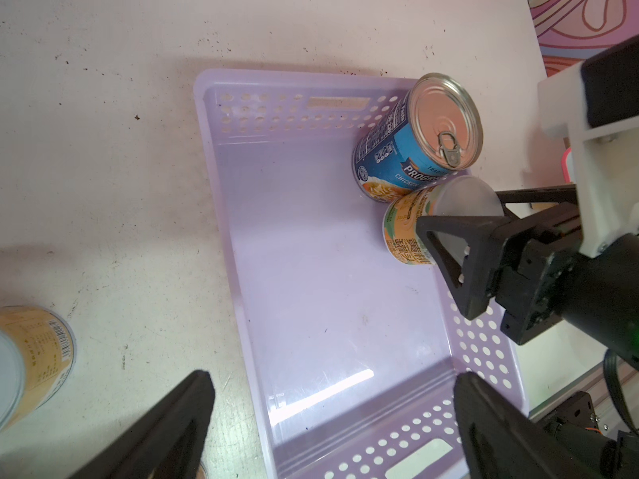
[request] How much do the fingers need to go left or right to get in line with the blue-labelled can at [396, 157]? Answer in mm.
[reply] Right 61 mm.
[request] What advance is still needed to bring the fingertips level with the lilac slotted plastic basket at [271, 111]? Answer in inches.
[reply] Roughly 7.8 in.
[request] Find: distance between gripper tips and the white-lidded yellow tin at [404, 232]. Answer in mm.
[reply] Roughly 197 mm.
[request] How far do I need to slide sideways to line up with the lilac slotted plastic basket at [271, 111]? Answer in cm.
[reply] Left 5.4 cm.
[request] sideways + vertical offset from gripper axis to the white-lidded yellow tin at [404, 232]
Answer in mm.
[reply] Right 74 mm, down 32 mm.
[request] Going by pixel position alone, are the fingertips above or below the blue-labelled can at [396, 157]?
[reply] Below.
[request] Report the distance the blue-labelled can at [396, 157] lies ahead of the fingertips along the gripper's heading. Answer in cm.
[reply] Roughly 19.5 cm.
